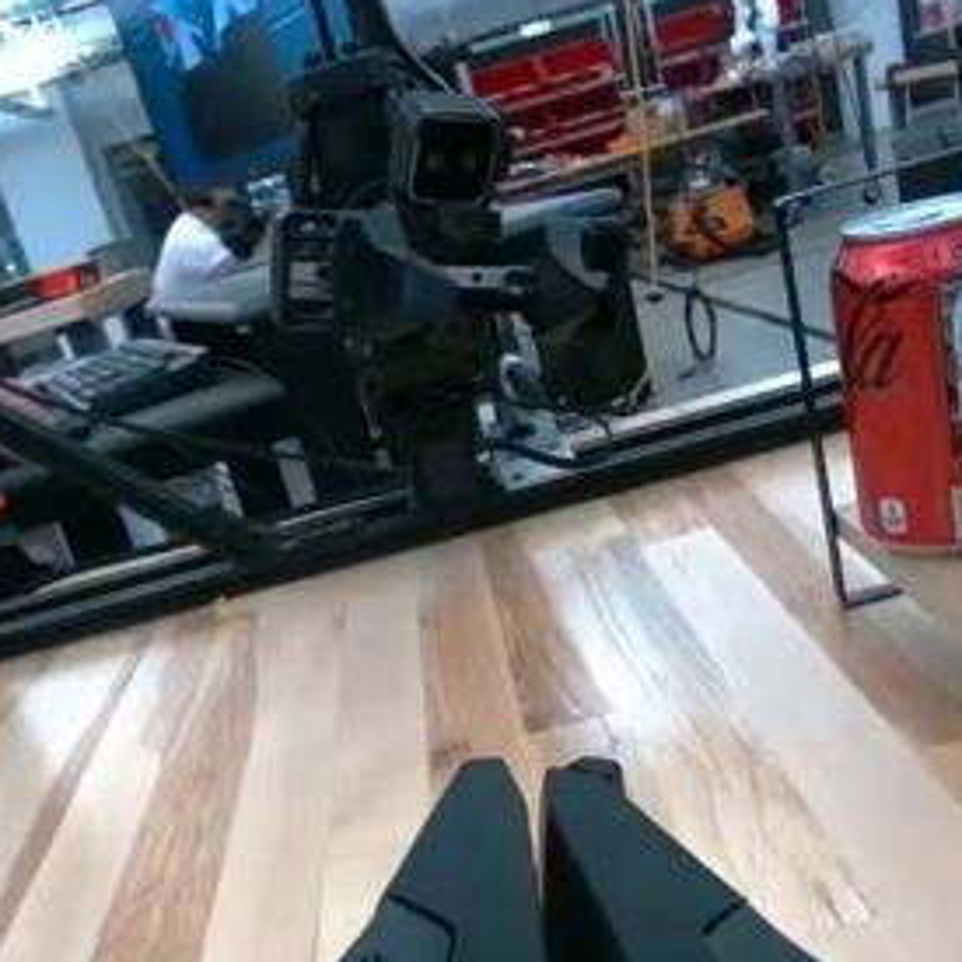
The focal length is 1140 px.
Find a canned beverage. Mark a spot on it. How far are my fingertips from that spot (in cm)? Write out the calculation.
Where the fingertips would meet: at (541, 816), depth ≈ 10.9 cm
Canned beverage: at (900, 260), depth ≈ 38.4 cm
Forward = object depth − fingertip depth = 38.4 − 10.9 = 27.5 cm
Right of the fingertips ≈ 14.9 cm
Down from the fingertips ≈ -14.2 cm
Total distance = √(forward² + right² + down²) = √(27.5² + 14.9² + (-14.2)²) = 34.3 cm
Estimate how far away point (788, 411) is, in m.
0.713
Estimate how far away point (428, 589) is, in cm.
63.5
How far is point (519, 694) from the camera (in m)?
0.494
